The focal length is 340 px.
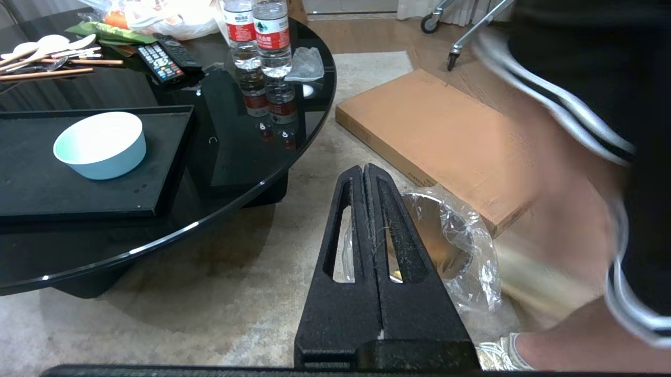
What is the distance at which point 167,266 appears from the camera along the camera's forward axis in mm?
884

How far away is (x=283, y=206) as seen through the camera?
1.023 metres

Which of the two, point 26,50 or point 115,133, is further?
point 26,50

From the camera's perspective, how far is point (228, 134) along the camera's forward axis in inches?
23.29

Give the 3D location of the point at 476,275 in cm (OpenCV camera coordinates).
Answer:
(23.9, 14.3, 56.0)

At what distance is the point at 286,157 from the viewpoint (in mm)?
555

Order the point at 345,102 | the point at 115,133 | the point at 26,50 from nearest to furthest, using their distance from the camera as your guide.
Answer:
the point at 115,133, the point at 26,50, the point at 345,102

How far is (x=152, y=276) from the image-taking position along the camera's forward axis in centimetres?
86.6

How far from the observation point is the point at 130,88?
0.675 metres

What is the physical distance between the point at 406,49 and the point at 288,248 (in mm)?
1228

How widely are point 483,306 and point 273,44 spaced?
60.1cm

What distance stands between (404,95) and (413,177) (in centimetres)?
38.9

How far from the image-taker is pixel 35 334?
767 mm

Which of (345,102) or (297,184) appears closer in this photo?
(297,184)

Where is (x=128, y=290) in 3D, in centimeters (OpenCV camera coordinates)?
(-51.6, 25.1, 84.1)

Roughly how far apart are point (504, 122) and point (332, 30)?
1.069 meters

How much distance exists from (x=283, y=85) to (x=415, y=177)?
21.68 inches

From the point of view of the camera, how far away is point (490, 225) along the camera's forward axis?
90.5 centimetres

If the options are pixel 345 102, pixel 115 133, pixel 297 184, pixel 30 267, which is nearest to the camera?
pixel 30 267

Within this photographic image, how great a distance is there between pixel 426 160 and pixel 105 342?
0.963 m

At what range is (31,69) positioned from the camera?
73.1 cm

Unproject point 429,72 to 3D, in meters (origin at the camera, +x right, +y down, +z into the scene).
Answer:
(0.433, -0.535, 1.519)

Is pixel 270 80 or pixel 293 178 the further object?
pixel 293 178
